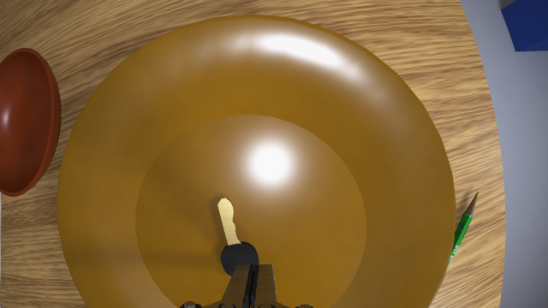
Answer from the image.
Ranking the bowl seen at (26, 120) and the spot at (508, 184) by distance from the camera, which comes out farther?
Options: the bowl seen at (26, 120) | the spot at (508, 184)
the spot at (508, 184)
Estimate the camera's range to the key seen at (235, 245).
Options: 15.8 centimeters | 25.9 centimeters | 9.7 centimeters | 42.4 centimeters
15.8 centimeters
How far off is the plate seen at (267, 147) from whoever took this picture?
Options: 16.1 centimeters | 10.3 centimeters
16.1 centimeters
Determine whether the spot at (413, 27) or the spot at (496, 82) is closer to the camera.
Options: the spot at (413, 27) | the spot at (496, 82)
the spot at (413, 27)
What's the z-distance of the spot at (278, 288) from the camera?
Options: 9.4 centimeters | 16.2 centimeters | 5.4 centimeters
16.2 centimeters
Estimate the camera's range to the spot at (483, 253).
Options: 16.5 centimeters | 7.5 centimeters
16.5 centimeters
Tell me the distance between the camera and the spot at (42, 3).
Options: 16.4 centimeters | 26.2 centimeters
16.4 centimeters
